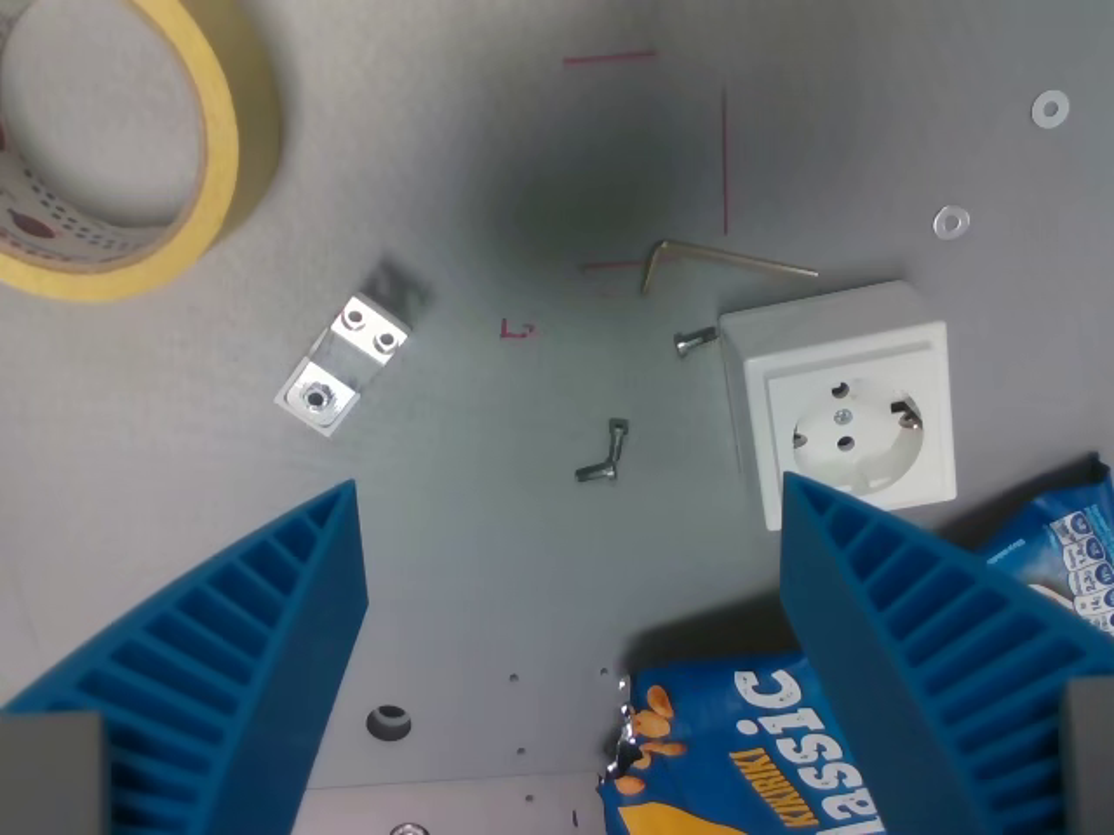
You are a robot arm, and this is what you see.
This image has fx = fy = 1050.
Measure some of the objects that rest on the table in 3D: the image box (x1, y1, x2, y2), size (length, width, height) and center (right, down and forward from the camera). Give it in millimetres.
1. white power socket: [721, 282, 956, 531], [64, 61, 51], [91, -6, 354] mm

